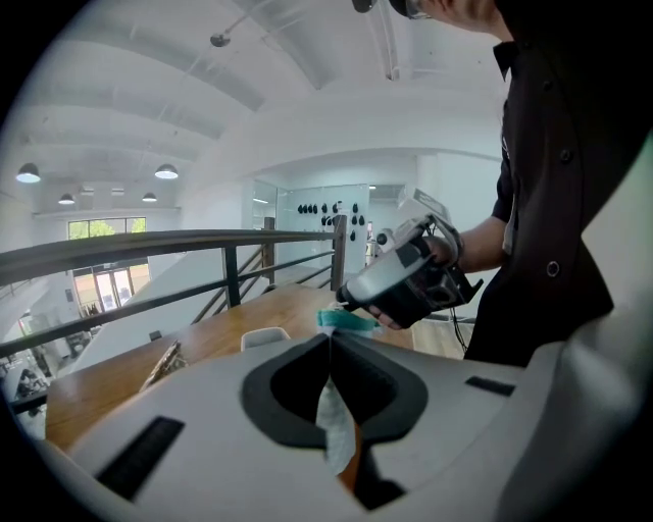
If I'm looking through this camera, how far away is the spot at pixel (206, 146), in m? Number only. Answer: 3.10
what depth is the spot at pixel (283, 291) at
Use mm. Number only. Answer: 719
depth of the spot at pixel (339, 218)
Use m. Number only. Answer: 2.10
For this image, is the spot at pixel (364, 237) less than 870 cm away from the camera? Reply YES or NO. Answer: YES
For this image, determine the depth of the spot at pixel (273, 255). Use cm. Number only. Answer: 284
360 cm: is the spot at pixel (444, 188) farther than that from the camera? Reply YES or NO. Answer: NO
